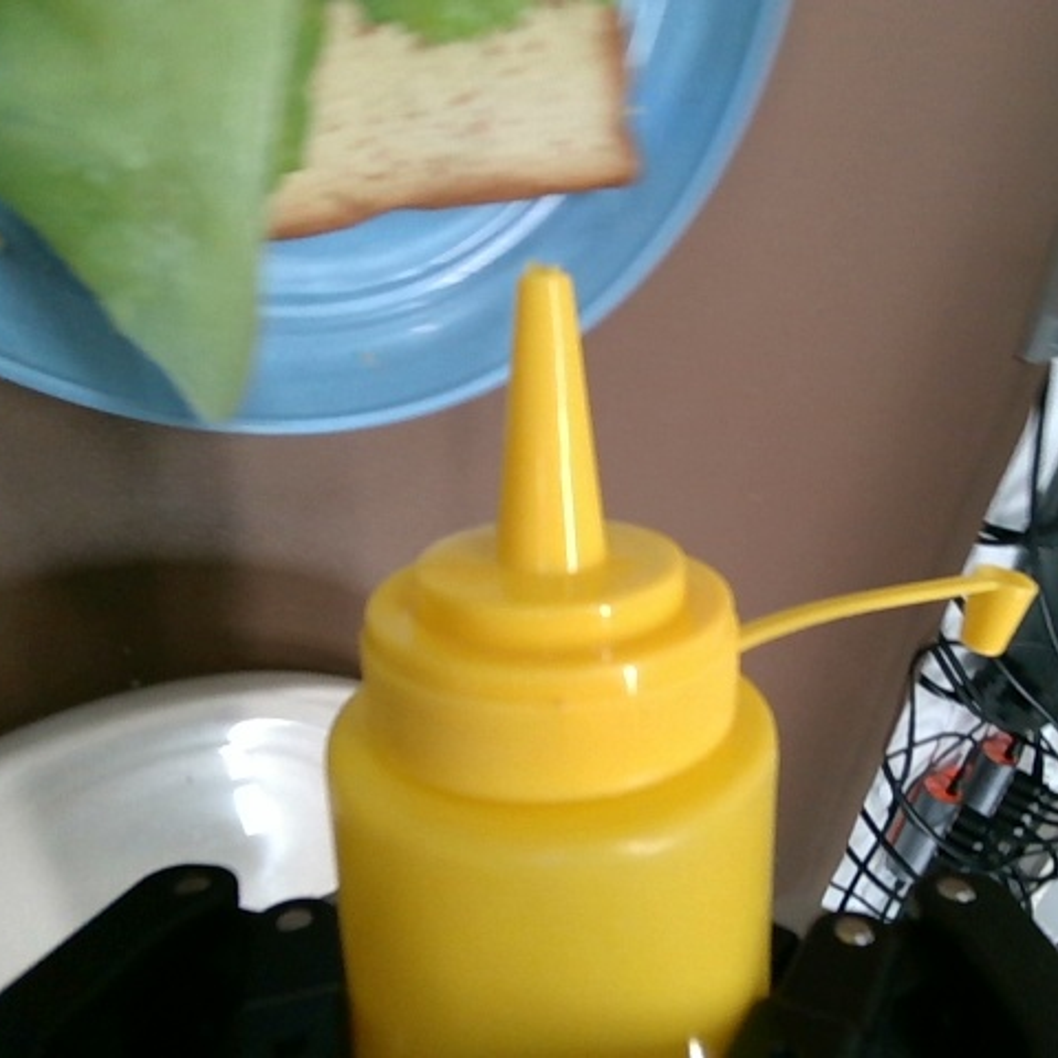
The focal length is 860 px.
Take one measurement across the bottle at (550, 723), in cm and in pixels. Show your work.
True span ≈ 5.2 cm
Opposite edges: (368, 603), (772, 870)
Span in pixels = √((772 − 368)² + (870 − 603)²) = 484 px
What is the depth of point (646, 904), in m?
0.079
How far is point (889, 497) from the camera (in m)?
0.394
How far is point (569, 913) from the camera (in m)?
0.078
